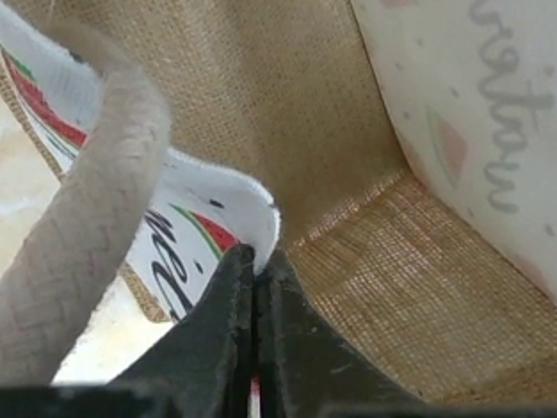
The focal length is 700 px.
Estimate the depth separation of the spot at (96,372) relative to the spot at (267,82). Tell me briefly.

1.7 inches farther.

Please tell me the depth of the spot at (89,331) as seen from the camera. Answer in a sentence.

Its depth is about 11.7 inches.

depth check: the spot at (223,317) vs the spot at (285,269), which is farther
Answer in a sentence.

The farther one is the spot at (285,269).

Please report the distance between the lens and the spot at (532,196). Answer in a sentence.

It's 8.6 inches away.

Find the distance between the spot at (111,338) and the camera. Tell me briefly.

Close to 12.0 inches.

